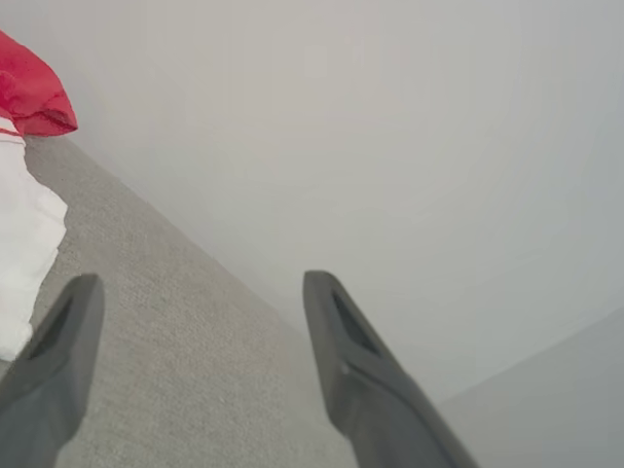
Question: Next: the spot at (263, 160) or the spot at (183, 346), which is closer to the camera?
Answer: the spot at (183, 346)

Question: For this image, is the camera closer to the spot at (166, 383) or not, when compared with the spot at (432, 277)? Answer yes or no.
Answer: yes

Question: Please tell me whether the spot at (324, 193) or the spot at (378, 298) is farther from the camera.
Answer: the spot at (378, 298)

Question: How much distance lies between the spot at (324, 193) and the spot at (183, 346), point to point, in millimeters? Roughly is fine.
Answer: 365 mm

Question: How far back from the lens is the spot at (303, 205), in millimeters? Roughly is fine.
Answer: 640 mm

